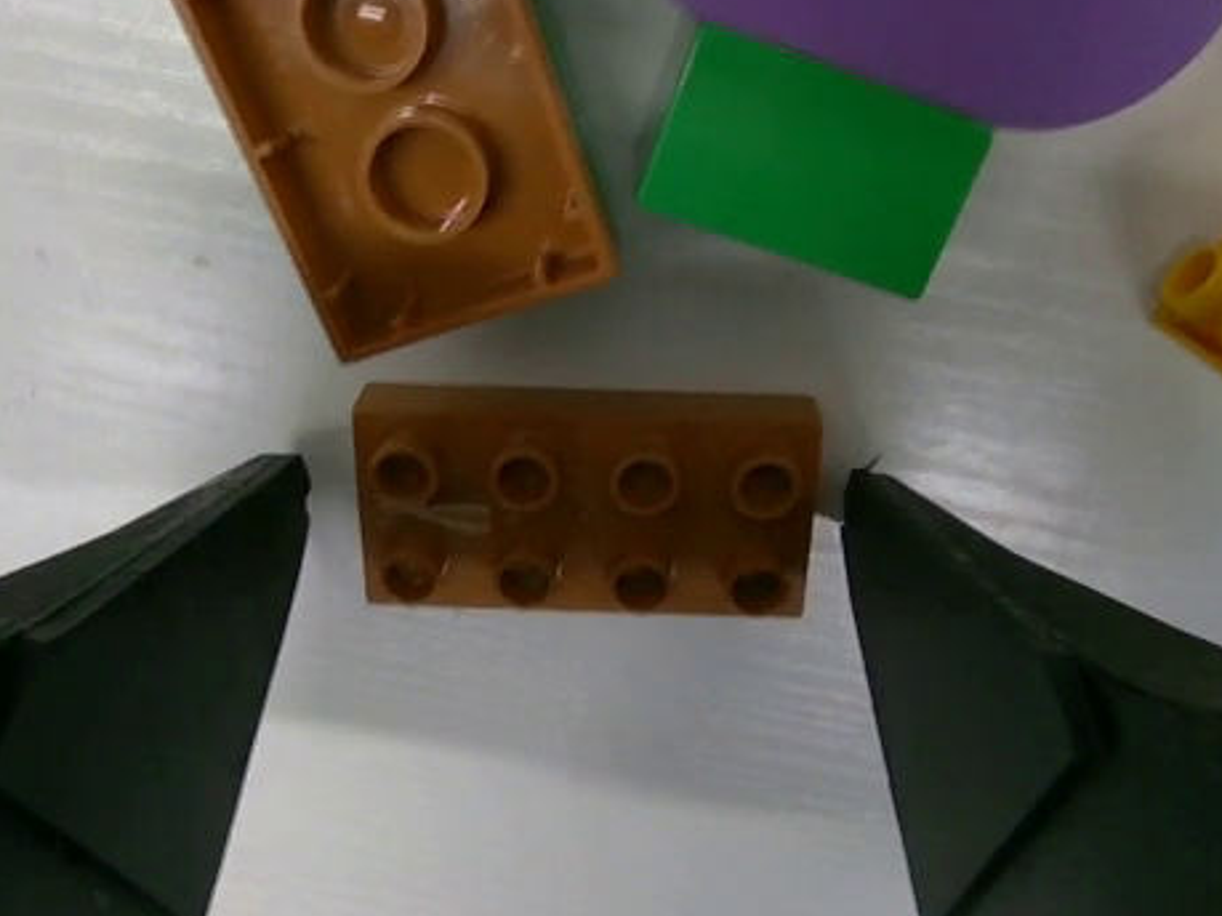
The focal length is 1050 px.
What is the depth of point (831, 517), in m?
0.154
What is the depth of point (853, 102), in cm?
10.2
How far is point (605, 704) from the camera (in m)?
0.168
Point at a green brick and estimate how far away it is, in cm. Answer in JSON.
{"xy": [802, 161], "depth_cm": 10.4}
